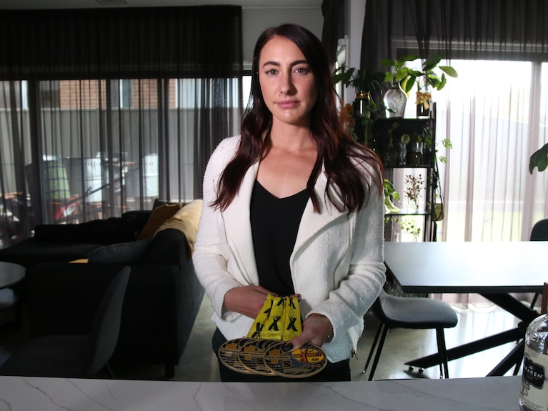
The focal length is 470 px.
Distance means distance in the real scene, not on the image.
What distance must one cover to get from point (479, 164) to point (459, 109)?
1.60ft

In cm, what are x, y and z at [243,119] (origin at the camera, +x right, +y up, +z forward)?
(-7, 22, 118)

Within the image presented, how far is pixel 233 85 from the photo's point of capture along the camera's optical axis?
510cm

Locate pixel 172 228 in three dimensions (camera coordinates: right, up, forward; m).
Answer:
(-0.62, -0.14, 2.88)

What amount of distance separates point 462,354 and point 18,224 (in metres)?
4.83

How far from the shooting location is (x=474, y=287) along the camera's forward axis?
1.78m

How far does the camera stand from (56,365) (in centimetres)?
184

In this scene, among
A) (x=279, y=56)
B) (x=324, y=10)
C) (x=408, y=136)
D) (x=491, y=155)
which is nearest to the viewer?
(x=279, y=56)

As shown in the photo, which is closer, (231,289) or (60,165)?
(231,289)

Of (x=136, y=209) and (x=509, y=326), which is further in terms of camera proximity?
(x=136, y=209)

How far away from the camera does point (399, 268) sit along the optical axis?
2.05 meters

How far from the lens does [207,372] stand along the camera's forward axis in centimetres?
262

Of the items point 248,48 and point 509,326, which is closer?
point 509,326

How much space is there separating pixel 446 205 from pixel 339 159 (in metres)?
3.11

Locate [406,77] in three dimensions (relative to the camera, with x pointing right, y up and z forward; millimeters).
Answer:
(870, 842, 3118)

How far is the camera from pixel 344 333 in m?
1.09

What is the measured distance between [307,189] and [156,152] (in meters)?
4.43

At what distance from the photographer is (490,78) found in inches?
150

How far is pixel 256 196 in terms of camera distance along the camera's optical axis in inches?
43.9

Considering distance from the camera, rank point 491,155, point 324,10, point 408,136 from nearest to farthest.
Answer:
1. point 408,136
2. point 491,155
3. point 324,10

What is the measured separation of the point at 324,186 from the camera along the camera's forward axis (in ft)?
3.48

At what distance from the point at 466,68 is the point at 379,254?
3235mm

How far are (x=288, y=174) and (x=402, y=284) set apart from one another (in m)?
0.92
